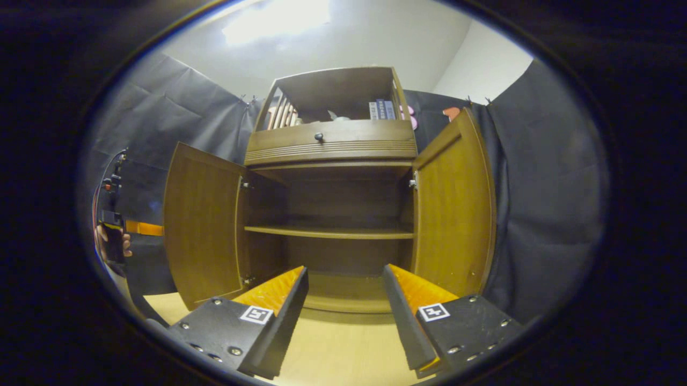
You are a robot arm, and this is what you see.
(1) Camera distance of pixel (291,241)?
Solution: It's about 0.806 m away.
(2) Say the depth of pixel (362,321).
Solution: About 0.428 m from the camera.
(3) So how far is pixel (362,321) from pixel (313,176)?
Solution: Looks like 0.624 m.
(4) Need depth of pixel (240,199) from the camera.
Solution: The depth is 0.457 m.
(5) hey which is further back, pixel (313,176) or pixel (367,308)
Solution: Pixel (313,176) is deeper.
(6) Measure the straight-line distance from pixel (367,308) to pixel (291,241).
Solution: They're about 0.522 m apart.
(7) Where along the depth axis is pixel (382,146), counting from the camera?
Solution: Roughly 0.451 m from the viewpoint.
